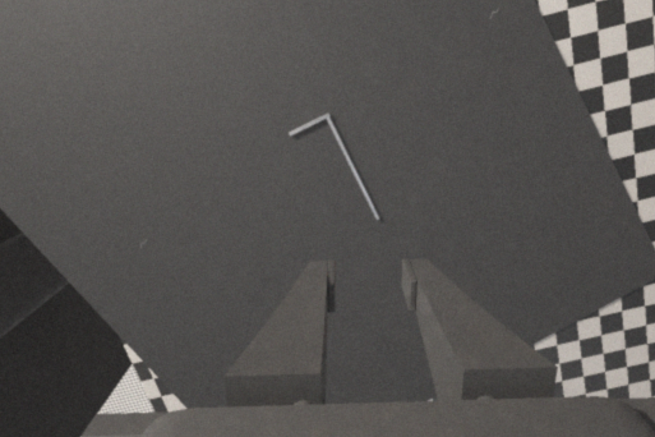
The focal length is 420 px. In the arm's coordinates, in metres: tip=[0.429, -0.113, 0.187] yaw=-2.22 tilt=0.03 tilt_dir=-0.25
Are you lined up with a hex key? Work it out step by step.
Hex key: at (345, 152)
Going straight down, the gripper lands at: (354, 168)
Offset right in the image ≈ -0.006 m
Offset up in the image ≈ 0.012 m
Image right, in the arm's axes = (cos(yaw), sin(yaw)) = (cos(-2.22), sin(-2.22)) = (-0.605, -0.797)
Image up, in the arm's axes = (-sin(yaw), cos(yaw)) = (0.797, -0.605)
Move = offset right × image right + offset up × image up = -0.006 × (-0.605, -0.797) + 0.012 × (0.797, -0.605) = (0.013, -0.002) m
Goal = tip + move = (0.429, -0.113) + (0.013, -0.002) = (0.442, -0.115) m
Length of the move = √(0.013² + (-0.002)²) = 0.013 m
Lined up (within 0.02 m)? 0.013 < 0.02, so yes
